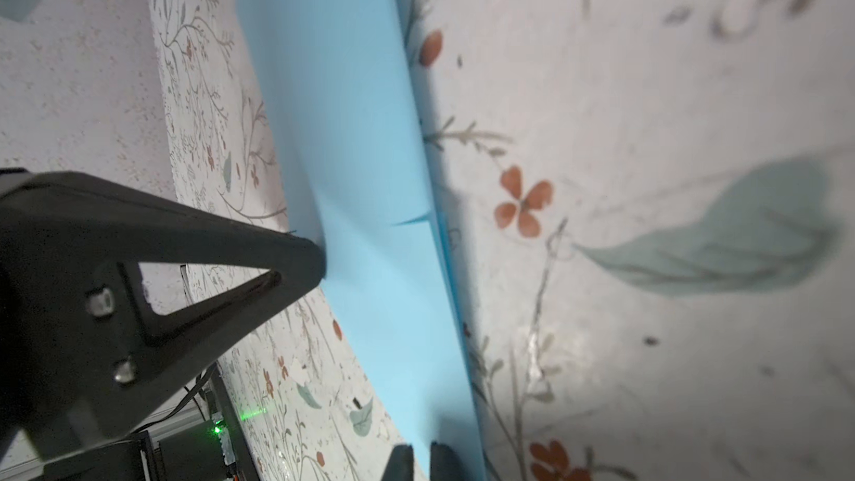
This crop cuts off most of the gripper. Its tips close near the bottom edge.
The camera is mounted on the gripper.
[request] How far must the arm move sideways so the gripper is aligned with the blue paper at column 317, row 13 in mm?
[reply] left: 30
[request] In the eye-in-hand camera, how far vertically is the blue paper at column 317, row 13 from the gripper's approach line in mm?
[reply] up: 104
[request] Tell me how much farther the gripper must advance to line up with the blue paper at column 317, row 13. Report lengths in mm. Leave out the unit.
[reply] 63
